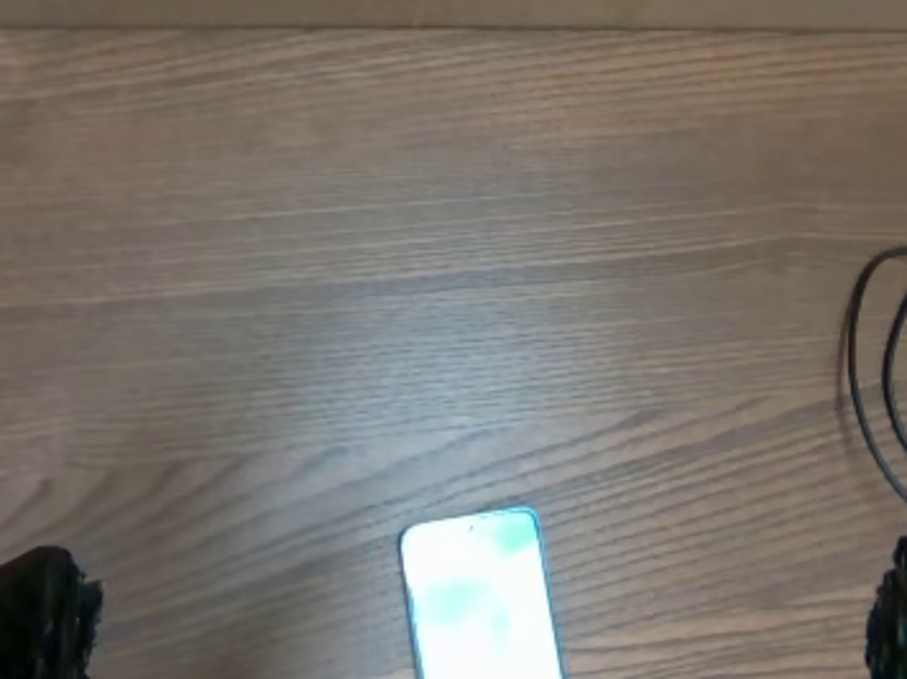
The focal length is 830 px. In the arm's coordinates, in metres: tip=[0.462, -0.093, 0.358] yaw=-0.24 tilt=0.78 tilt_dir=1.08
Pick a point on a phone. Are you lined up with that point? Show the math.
Phone: at (471, 557)
Going straight down, the gripper lands at: (320, 557)
Gap right in the picture ≈ 0.079 m
Gap up in the picture ≈ 0.001 m
Picture right, in the arm's axes = (cos(yaw), sin(yaw)) = (cos(-0.24), sin(-0.24)) = (0.971, -0.238)
Picture up, in the arm's axes = (-sin(yaw), cos(yaw)) = (0.238, 0.971)
Move = gap right × picture right + gap up × picture up = 0.079 × (0.971, -0.238) + 0.001 × (0.238, 0.971) = (0.077, -0.018) m
New position = tip + move = (0.462, -0.093) + (0.077, -0.018) = (0.539, -0.111) m
Length of the move = √(0.077² + (-0.018)²) = 0.079 m
Lined up (within 0.02 m)? 0.079 ≥ 0.02, so no
